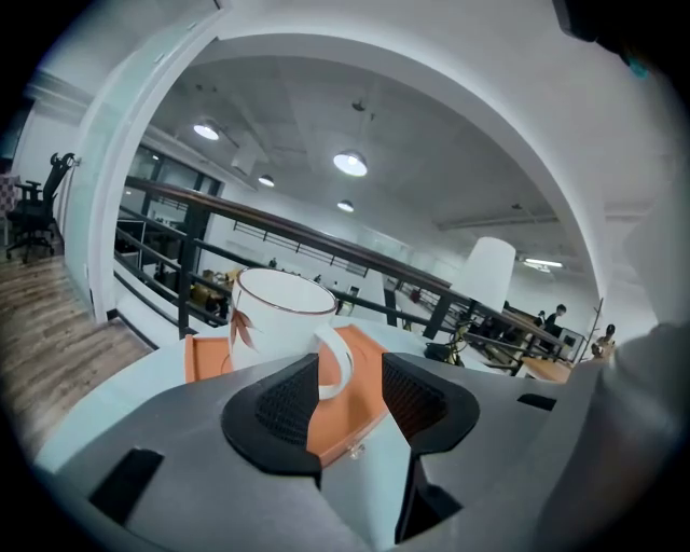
- How far back from the lens is the cup located at (274, 318)?
(A) 0.18 metres (B) 0.04 metres (C) 0.08 metres
- C
- How far off is point (368, 134) from point (273, 245)?
(A) 4.78 metres (B) 10.21 metres (C) 14.93 metres (D) 6.99 metres
- A
- Point (340, 141) is less than 1 metre from camera, true?
(A) No (B) Yes
- A
- depth of point (368, 134)
(A) 2.56 metres (B) 1.63 metres
- A
- How far back from the lens is point (240, 150)?
(A) 2.67 metres (B) 1.40 metres
- A
- When you look at this photo, can you tell me which of the two, point (432, 145) or point (273, 245), is positioned farther away from the camera that took it?
(A) point (273, 245) (B) point (432, 145)
- A
- Need the closer of point (498, 226) and point (466, 189) to the camera.
(A) point (466, 189) (B) point (498, 226)
- A
- Length of the straight line joining point (340, 141) and the cup located at (274, 318)?
(A) 1.33 metres (B) 4.17 metres (C) 7.39 metres (D) 2.35 metres
- B
